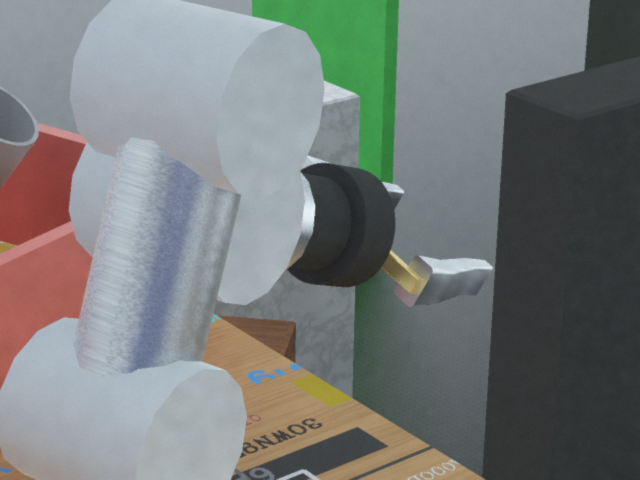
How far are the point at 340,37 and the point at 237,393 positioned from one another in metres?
2.743

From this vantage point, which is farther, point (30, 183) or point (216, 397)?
point (30, 183)

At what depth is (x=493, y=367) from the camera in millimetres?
1847

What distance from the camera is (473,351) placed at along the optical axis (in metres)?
3.261

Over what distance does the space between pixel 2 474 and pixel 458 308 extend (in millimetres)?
2419

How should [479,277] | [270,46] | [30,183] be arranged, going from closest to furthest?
[270,46]
[479,277]
[30,183]

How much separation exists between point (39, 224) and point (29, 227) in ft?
0.039

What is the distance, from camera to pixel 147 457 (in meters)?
0.856

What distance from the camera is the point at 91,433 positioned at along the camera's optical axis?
0.866 meters

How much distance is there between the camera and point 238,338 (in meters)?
1.234

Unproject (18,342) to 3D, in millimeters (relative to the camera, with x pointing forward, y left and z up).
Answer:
(1087, 191, -65)

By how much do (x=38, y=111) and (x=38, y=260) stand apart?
3.451 meters

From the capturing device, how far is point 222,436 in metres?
0.907

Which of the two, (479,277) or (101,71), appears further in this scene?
(479,277)

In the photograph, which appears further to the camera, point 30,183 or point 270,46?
point 30,183

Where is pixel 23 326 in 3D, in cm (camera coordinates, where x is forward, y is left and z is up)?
(108.7, 18.8, -5.5)

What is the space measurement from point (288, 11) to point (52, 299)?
8.780ft

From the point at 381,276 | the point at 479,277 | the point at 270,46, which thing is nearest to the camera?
the point at 270,46

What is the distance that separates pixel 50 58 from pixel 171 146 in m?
4.112

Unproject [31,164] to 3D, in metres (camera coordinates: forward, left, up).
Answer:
(1.292, 0.217, 0.057)

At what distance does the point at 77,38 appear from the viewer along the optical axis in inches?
199.54

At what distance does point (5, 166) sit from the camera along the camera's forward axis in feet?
3.880

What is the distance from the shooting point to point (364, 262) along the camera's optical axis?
3.417 ft
